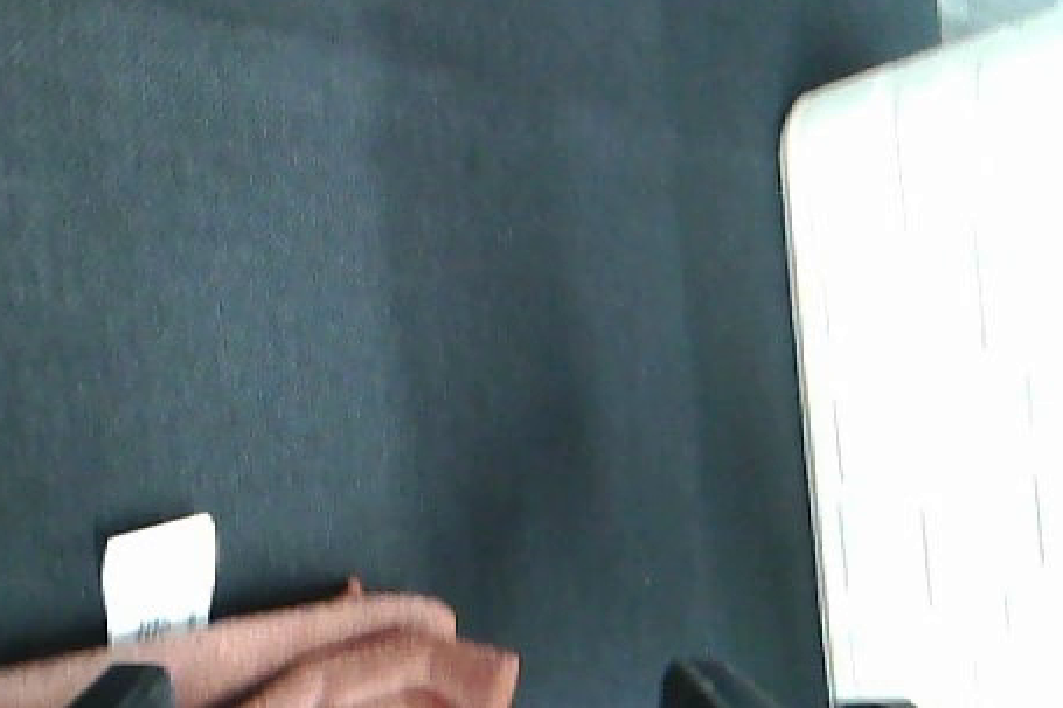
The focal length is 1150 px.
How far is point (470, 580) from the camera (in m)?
0.336
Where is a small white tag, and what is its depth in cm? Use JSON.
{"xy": [155, 568], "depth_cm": 25.4}
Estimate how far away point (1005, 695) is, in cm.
45.3
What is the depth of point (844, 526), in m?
0.494
